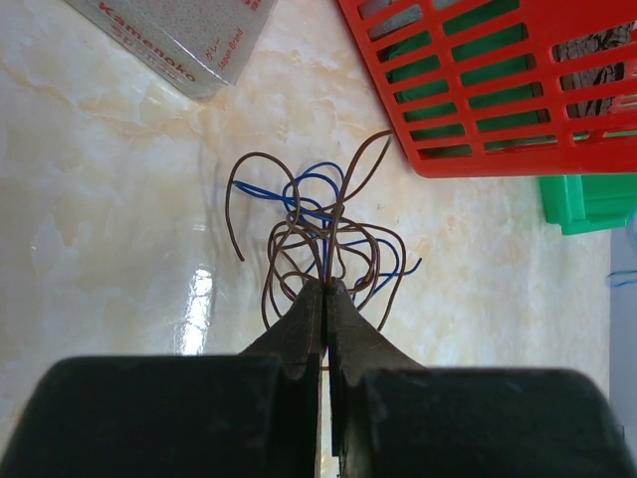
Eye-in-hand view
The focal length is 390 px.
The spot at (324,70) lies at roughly 24.8 cm from the camera.
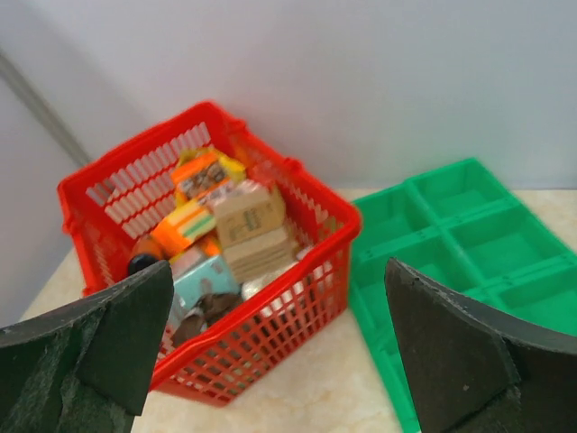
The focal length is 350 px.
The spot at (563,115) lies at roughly 56.3 cm from the camera.
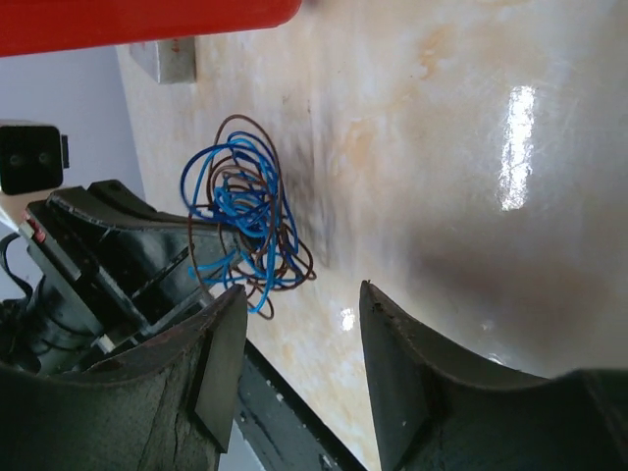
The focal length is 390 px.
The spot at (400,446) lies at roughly 8.4 cm from the camera.
